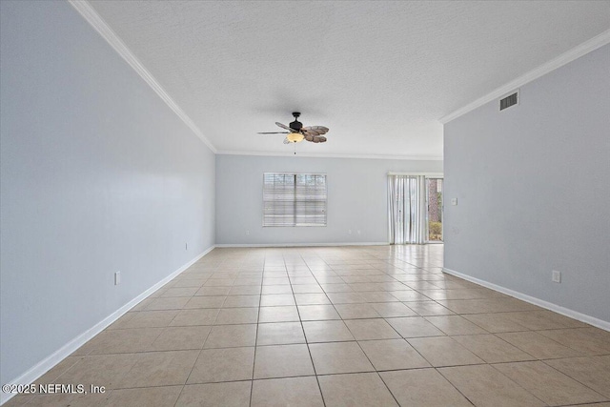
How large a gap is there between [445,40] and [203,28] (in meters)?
2.23

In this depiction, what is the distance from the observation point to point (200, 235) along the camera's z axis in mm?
6098

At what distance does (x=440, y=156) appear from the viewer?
8508mm

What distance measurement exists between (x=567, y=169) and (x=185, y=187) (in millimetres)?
5263

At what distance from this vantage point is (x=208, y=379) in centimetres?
174

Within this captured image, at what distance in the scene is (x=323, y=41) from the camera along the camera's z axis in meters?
2.66

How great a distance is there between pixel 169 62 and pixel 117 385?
9.79 feet

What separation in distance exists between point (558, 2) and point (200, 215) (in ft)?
19.9

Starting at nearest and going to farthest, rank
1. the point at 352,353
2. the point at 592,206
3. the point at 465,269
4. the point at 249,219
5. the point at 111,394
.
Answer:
the point at 111,394 < the point at 352,353 < the point at 592,206 < the point at 465,269 < the point at 249,219

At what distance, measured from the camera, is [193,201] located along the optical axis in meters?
5.46

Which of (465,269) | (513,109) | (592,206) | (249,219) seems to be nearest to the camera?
(592,206)

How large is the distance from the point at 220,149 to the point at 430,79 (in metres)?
5.59

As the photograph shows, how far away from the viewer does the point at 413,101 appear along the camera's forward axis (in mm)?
4160

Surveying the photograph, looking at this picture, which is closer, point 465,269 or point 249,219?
point 465,269

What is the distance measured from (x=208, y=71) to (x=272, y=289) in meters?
2.80

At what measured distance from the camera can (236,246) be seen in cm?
778

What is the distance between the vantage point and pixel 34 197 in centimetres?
173

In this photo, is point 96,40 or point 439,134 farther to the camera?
point 439,134

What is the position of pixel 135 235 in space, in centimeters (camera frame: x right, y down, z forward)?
(-187, 36, 308)

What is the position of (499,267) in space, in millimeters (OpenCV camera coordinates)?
(2570, 842, 3666)

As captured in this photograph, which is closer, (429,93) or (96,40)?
(96,40)

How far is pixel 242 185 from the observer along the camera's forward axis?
785 cm

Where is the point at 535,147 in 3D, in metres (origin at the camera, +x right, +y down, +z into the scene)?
(2.65, -0.65, 3.20)
